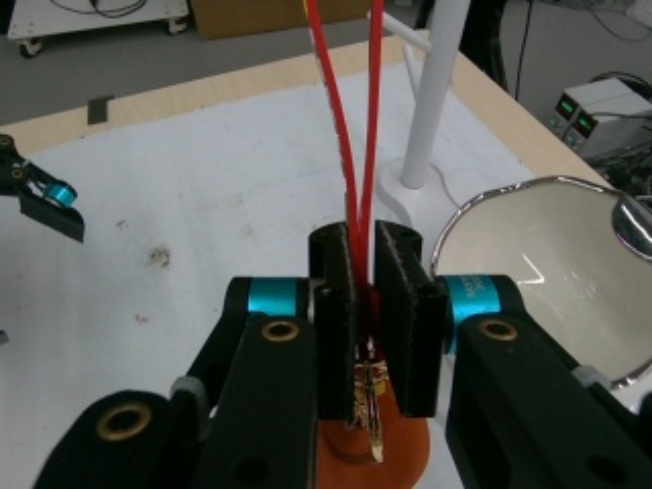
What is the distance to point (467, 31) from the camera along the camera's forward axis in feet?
4.087

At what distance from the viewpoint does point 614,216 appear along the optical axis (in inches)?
8.87

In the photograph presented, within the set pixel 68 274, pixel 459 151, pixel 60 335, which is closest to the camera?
pixel 60 335

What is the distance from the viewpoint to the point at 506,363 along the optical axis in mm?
63

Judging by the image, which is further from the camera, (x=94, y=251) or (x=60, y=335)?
(x=94, y=251)

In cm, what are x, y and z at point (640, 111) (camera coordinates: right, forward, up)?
(89.3, 126.9, 37.9)

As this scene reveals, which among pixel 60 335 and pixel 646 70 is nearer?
pixel 60 335

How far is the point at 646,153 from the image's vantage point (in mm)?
1313

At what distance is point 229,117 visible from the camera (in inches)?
18.08

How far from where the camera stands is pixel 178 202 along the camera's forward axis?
15.19 inches

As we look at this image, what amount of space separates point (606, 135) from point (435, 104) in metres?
1.240

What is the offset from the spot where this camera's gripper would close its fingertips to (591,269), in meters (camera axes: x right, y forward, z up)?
(0.153, 0.156, -0.009)

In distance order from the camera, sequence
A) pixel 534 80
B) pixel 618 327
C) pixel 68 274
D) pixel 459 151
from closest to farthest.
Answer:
pixel 618 327, pixel 68 274, pixel 459 151, pixel 534 80

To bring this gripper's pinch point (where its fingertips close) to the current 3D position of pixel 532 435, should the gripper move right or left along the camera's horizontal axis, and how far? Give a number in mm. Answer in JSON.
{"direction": "right", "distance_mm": 17}

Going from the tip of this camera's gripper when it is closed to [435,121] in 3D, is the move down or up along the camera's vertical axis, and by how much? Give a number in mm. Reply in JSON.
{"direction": "up", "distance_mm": 97}

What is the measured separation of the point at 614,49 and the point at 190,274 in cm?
207.1

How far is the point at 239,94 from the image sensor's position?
20.05 inches

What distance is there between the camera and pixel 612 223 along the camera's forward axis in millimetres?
224

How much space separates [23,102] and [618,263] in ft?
6.127

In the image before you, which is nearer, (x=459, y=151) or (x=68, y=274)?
(x=68, y=274)

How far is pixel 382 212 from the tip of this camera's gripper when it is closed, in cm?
27.5

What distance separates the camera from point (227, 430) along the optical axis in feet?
0.165

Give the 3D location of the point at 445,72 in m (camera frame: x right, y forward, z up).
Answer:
(0.079, 0.294, 0.114)

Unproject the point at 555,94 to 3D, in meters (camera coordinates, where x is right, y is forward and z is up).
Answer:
(0.817, 1.591, 0.535)

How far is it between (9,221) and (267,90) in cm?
29.5

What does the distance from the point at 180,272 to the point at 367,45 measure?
0.401m

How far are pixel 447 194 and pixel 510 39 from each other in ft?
5.740
